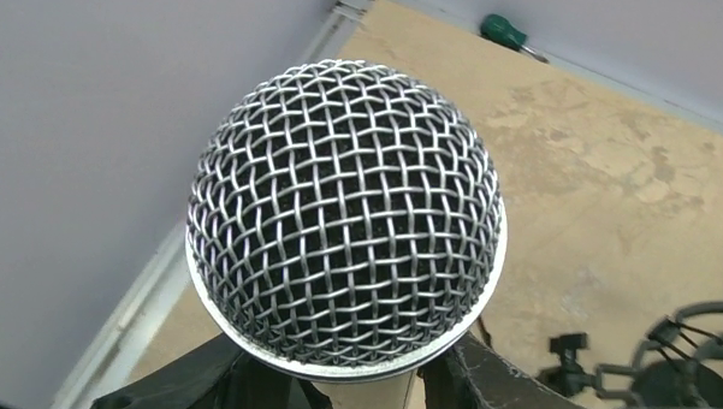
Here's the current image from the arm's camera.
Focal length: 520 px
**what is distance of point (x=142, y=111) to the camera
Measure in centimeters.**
44.6 centimeters.

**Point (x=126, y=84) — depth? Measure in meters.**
0.417 meters.

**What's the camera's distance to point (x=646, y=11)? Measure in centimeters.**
55.4 centimeters.

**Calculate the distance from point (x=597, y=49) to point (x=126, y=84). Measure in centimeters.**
52.6 centimeters.

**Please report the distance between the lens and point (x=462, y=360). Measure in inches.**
3.7 inches.

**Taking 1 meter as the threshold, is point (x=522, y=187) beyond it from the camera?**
No.

